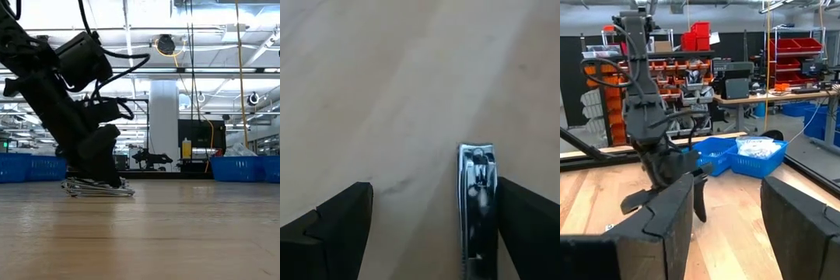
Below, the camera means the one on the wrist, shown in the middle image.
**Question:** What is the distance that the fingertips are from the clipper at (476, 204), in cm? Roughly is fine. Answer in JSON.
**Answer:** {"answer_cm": 2}

